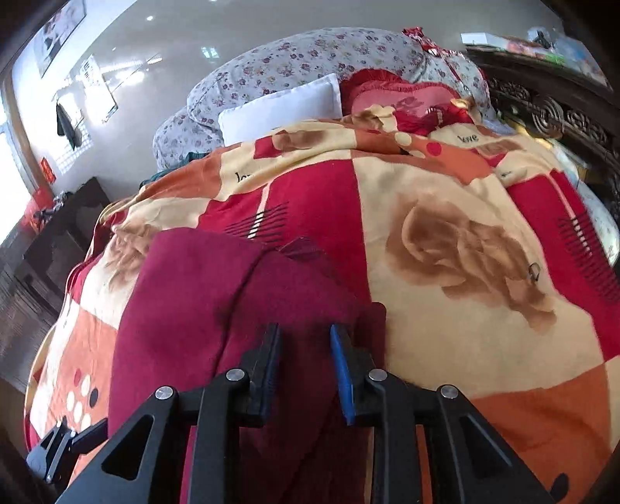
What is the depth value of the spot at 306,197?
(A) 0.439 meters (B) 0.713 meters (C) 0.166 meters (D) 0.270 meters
(D) 0.270 meters
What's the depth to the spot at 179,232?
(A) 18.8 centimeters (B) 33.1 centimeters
(A) 18.8 centimeters
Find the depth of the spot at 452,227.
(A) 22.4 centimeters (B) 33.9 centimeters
(A) 22.4 centimeters
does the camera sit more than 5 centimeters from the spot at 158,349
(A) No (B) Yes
(B) Yes
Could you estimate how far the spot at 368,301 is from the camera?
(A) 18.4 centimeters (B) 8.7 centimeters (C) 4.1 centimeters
(A) 18.4 centimeters
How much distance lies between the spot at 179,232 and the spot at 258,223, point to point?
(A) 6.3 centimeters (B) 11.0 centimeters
(B) 11.0 centimeters
